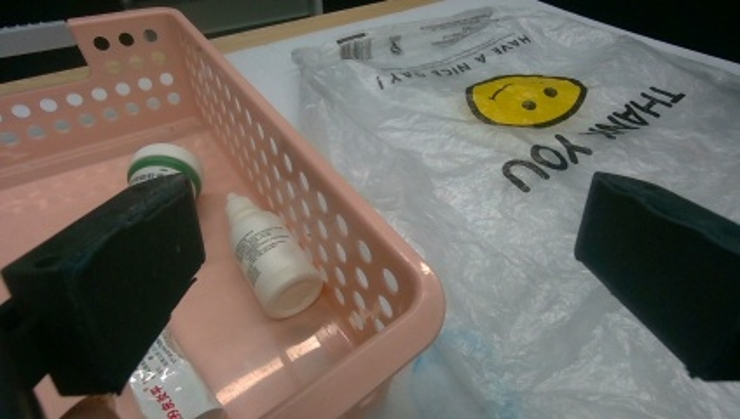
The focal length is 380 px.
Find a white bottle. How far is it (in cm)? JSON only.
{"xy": [278, 269], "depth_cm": 17.2}
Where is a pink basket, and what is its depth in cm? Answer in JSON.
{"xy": [309, 365], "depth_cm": 17.2}
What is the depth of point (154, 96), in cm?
28.2
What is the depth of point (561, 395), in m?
0.168
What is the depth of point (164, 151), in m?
0.215
